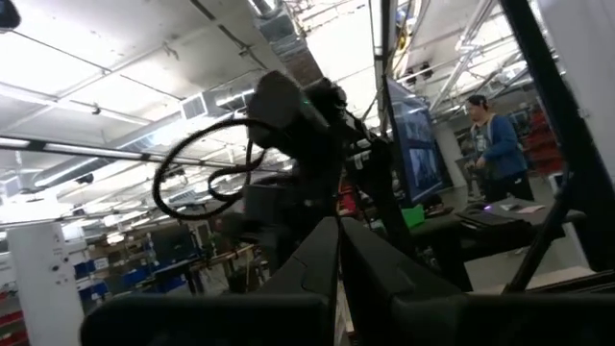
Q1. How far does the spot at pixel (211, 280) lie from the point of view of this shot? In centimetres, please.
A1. 373.5 cm

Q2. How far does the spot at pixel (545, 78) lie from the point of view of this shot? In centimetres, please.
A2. 60.2 cm

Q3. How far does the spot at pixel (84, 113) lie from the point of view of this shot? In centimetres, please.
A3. 345.4 cm

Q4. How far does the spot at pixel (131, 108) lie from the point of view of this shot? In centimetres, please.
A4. 367.1 cm

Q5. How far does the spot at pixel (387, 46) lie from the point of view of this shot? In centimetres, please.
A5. 249.8 cm

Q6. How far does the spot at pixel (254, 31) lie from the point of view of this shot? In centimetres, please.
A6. 309.6 cm

